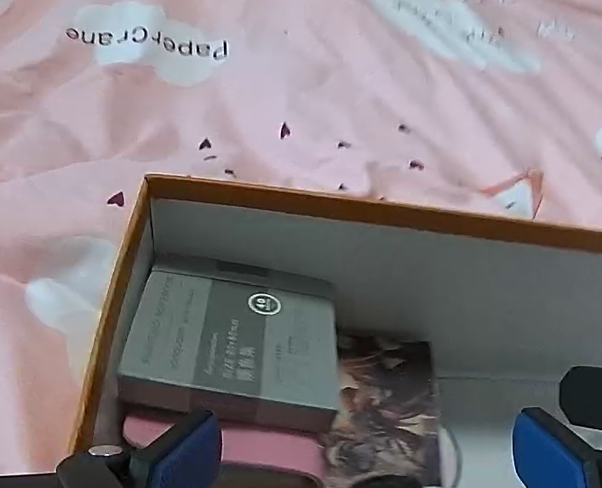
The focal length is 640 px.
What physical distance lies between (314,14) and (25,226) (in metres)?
0.41

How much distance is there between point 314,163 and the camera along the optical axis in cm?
46.7

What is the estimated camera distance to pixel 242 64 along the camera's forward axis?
1.948ft

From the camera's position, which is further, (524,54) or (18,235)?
(524,54)

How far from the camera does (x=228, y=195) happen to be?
0.845 feet

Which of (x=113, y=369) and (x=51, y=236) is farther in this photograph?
(x=51, y=236)

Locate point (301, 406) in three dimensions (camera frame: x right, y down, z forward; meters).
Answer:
(0.000, 0.058, 0.223)

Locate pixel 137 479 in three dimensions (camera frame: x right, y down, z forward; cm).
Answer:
(-2.8, 3.9, 9.9)

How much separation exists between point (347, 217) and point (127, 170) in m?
0.19

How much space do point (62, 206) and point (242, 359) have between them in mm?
177

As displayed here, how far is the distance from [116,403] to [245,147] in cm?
32.1

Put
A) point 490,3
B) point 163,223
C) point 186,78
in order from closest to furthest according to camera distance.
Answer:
point 163,223, point 186,78, point 490,3

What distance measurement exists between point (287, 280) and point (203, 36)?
0.42 meters

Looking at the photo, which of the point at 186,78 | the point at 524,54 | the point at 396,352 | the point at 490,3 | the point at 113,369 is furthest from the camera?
the point at 490,3

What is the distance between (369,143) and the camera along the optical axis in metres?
0.48

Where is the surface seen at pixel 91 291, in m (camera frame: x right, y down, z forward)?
(-0.113, 0.024, 0.328)

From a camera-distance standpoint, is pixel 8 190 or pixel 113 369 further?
pixel 8 190

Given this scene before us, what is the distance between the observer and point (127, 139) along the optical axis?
48.6 cm

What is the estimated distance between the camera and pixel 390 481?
200 millimetres

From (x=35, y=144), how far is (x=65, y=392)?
233 mm

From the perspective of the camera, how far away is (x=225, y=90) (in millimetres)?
574

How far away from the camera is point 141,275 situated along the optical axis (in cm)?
25.3

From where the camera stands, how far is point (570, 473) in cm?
9.9
